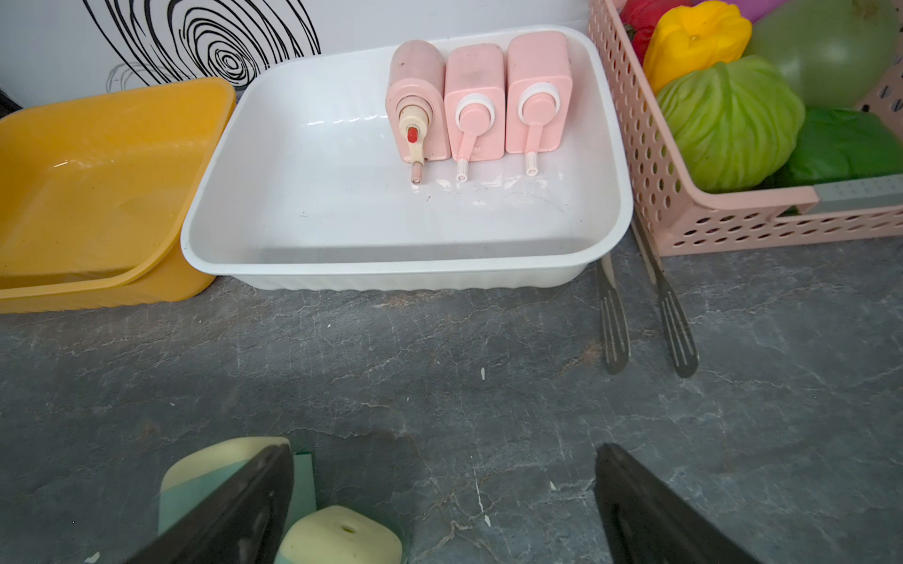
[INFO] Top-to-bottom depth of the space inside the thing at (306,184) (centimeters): 7.1
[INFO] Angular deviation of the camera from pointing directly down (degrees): 26
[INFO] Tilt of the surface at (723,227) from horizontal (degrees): 83
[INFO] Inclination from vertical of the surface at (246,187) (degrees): 8
